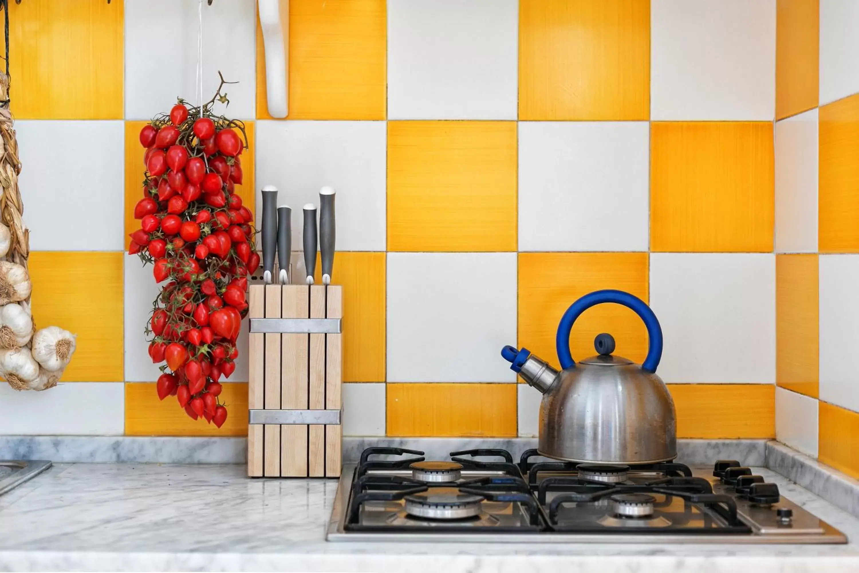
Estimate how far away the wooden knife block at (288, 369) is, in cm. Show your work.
Opposite edges: (294, 284), (294, 477)
True size across the line of sight ≈ 33.8 cm
Size in the image = 477 − 284 = 193 px
Focal length ≈ 790 px
Distance = focal length × true size / size in the image = 790 × 33.8 / 193 = 138.4 cm
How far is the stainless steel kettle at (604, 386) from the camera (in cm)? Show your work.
Opposite edges: (501, 353), (662, 353)
True size across the line of sight ≈ 26.5 cm
Size in the image = 662 − 501 = 161 px
Distance = focal length × true size / size in the image = 790 × 26.5 / 161 = 130.0 cm
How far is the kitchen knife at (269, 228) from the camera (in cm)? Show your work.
Opposite edges: (269, 185), (269, 284)
True size across the line of sight ≈ 17.7 cm
Size in the image = 284 − 185 = 99 px
Distance = focal length × true size / size in the image = 790 × 17.7 / 99 = 141.2 cm
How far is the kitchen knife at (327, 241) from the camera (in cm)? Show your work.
Opposite edges: (327, 186), (327, 285)
True size across the line of sight ≈ 17.6 cm
Size in the image = 285 − 186 = 99 px
Distance = focal length × true size / size in the image = 790 × 17.6 / 99 = 140.4 cm
